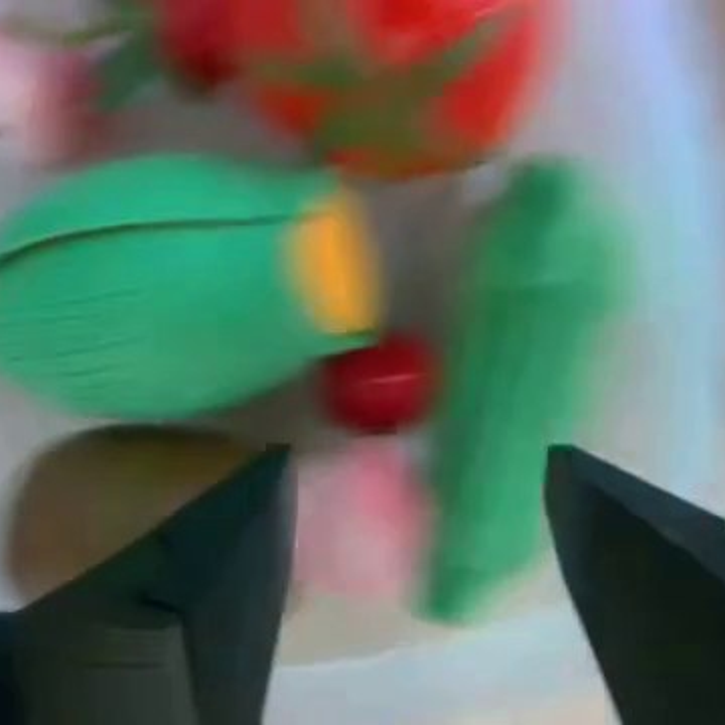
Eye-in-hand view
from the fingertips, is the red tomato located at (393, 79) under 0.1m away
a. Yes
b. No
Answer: a. Yes
